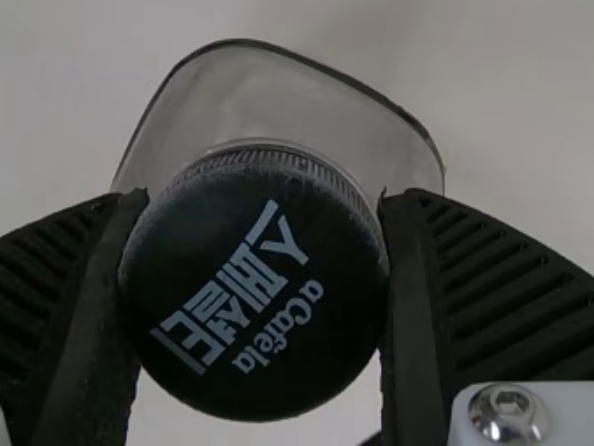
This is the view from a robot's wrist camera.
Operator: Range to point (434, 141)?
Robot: Around 0.295 meters.
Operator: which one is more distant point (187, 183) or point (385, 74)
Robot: Point (385, 74) is the farther one.
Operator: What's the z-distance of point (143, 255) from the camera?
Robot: It's about 0.098 meters away.
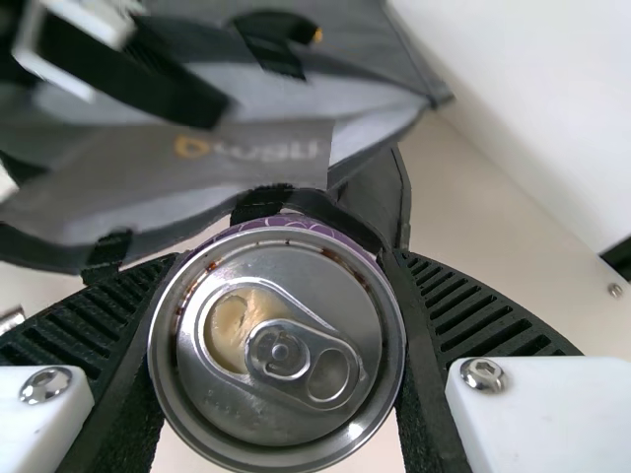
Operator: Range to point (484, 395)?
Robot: Around 0.061 meters.
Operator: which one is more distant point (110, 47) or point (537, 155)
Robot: Point (537, 155) is the farther one.
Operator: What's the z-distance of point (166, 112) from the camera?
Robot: It's about 0.202 meters away.
